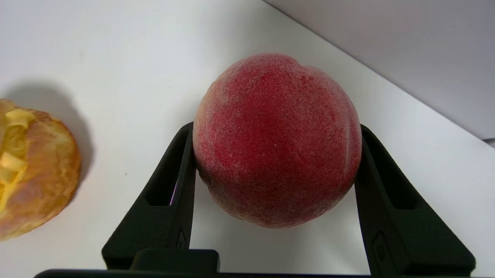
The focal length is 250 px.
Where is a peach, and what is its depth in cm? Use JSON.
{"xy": [277, 129], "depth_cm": 9.1}
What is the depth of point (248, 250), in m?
0.158
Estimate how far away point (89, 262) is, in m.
0.160
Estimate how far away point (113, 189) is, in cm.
16.6
